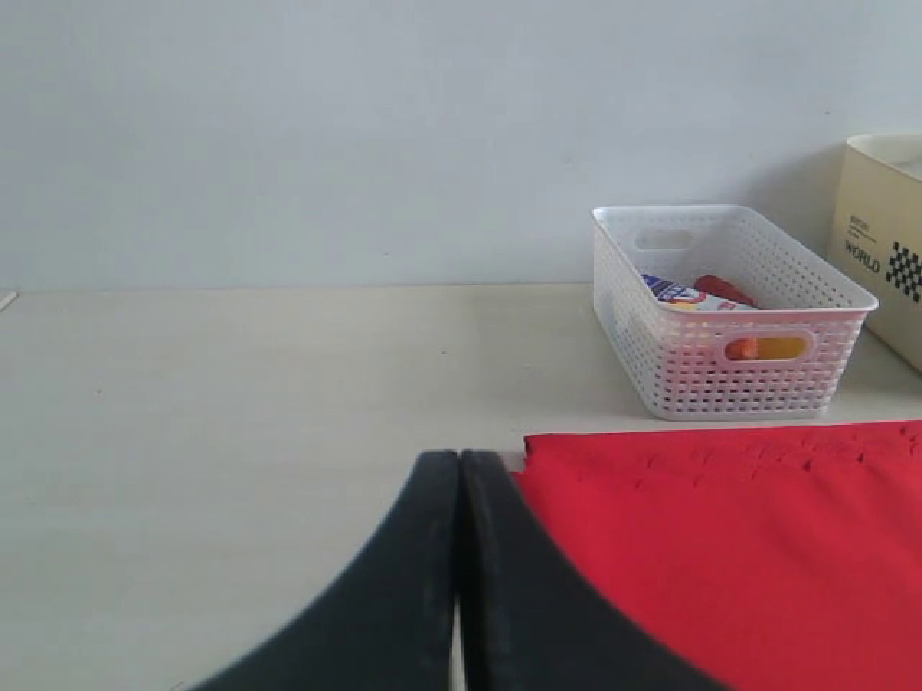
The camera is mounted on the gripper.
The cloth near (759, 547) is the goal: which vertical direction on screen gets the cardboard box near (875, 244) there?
Down.

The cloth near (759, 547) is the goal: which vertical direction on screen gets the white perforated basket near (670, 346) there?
Down.

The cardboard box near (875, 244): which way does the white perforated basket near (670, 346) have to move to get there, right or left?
Right.

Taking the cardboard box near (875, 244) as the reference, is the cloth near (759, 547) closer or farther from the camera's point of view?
Closer.

